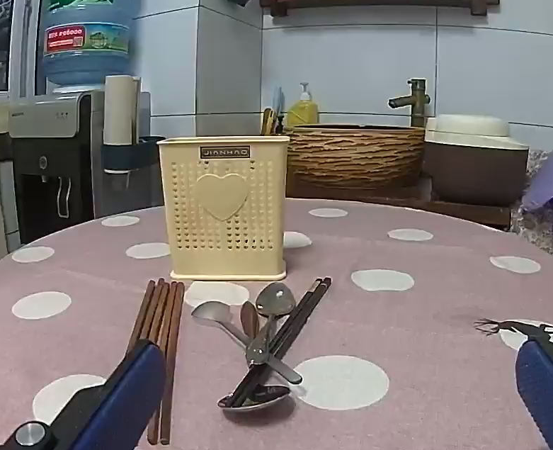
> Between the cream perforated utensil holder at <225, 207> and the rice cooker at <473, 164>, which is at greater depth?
The rice cooker, by depth.
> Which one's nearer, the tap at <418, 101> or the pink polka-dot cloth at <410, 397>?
I'd say the pink polka-dot cloth.
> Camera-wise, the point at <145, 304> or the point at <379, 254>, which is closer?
The point at <145, 304> is closer to the camera.
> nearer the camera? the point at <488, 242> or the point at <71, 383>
The point at <71, 383> is in front.
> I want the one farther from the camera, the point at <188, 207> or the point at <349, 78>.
I think the point at <349, 78>.
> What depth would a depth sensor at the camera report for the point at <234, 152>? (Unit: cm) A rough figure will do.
Maybe 45cm.
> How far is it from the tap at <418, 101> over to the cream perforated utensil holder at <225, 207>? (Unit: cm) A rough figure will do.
It comes to 93cm.
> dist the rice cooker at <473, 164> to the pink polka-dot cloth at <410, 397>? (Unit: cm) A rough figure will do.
Roughly 67cm.
